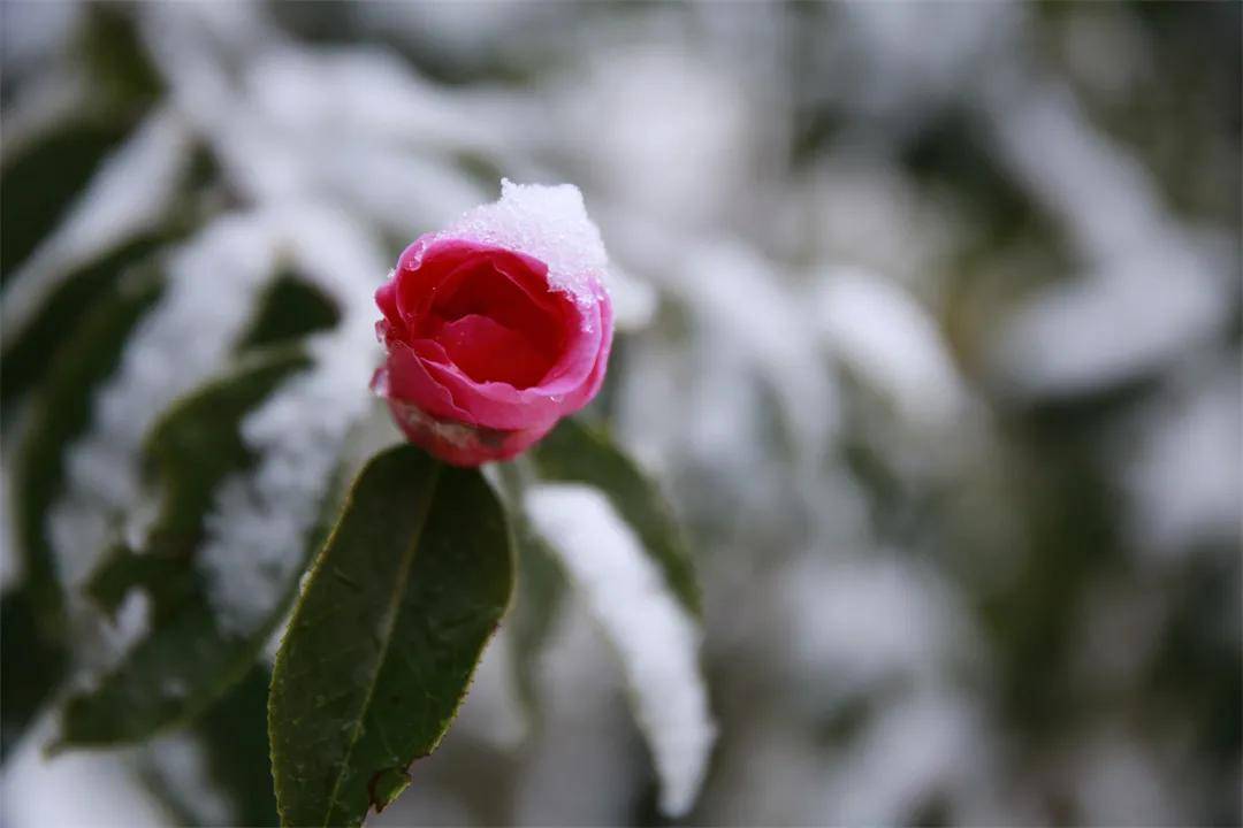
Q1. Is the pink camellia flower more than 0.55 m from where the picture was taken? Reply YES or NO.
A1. NO

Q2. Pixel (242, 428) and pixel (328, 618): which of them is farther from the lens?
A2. pixel (242, 428)

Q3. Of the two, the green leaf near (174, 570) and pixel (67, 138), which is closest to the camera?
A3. the green leaf near (174, 570)

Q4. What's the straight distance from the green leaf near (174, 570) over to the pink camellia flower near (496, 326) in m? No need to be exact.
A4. 0.08 m

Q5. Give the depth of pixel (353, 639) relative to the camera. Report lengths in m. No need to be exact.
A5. 0.27 m

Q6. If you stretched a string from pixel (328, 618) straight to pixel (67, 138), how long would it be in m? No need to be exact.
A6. 0.19 m

